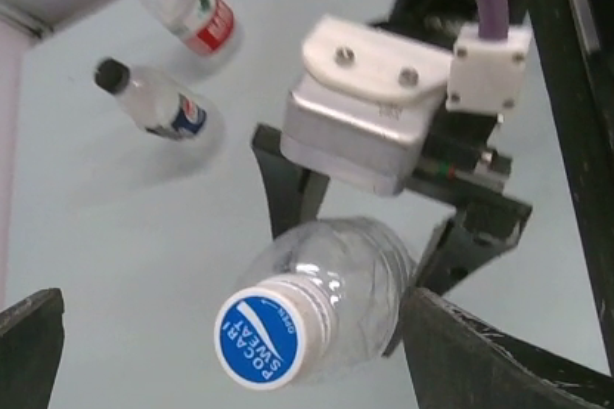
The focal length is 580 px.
the white cap horizontal side vs hand = right
